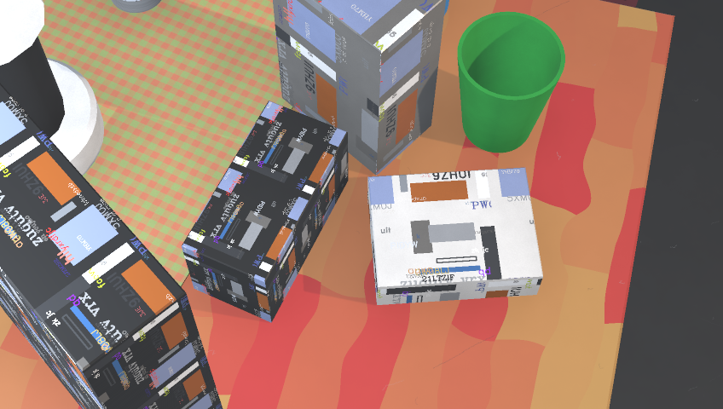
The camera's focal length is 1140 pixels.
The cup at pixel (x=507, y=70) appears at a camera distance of 86.2cm.
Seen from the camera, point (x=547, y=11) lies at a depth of 93.0cm.
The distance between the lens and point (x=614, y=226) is 83.7cm.
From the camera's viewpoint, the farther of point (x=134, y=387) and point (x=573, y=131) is point (x=573, y=131).
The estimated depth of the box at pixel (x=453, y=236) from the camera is 79.5cm.
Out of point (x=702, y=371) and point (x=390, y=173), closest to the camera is point (x=390, y=173).
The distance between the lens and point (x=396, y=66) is 74.6cm.
